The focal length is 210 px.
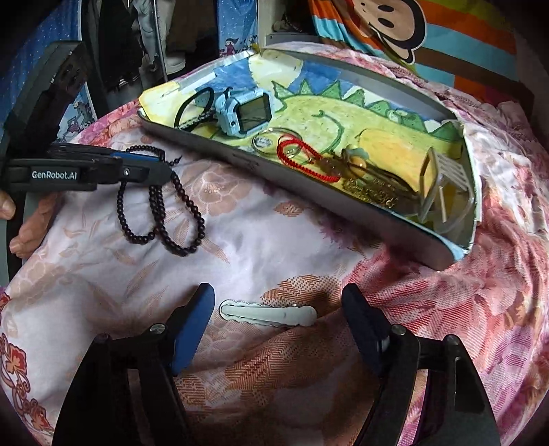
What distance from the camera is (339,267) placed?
132 millimetres

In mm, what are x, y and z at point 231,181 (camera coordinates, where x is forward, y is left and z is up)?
(158, 34, 39)

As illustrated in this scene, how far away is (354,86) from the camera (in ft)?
0.769

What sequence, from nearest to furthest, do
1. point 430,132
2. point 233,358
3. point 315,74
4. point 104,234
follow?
point 233,358
point 104,234
point 430,132
point 315,74

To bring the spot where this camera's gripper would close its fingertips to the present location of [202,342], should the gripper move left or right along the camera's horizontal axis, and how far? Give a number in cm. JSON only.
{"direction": "left", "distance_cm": 4.2}

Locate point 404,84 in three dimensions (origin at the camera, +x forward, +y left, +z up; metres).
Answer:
(0.202, -0.181, 0.209)

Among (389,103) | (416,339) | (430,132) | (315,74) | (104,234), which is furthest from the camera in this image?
(315,74)

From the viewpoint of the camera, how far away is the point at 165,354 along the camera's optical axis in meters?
0.060

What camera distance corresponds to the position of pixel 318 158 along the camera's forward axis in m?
0.166

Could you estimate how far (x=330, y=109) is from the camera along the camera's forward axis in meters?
0.209

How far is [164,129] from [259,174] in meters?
0.110

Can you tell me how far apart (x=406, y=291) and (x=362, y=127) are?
0.172m

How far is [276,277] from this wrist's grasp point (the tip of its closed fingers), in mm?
8

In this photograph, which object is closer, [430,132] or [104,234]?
[104,234]

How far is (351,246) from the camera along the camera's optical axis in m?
0.139

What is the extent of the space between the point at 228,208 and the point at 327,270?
83mm

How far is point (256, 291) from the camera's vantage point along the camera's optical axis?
127mm

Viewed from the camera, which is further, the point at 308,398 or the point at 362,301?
the point at 362,301

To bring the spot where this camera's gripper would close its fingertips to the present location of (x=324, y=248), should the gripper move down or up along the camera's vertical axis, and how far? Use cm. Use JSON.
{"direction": "up", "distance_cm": 2.5}

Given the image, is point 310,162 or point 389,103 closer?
point 310,162

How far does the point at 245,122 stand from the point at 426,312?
0.642 feet

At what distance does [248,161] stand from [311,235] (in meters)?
0.067

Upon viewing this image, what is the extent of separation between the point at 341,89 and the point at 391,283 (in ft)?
0.843

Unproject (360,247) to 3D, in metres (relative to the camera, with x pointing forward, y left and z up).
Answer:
(0.137, -0.058, -0.011)

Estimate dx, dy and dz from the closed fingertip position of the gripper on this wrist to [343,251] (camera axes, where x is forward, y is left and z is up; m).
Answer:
(0.009, -0.045, 0.023)

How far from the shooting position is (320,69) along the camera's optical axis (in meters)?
0.248

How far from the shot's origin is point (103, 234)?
0.432 feet
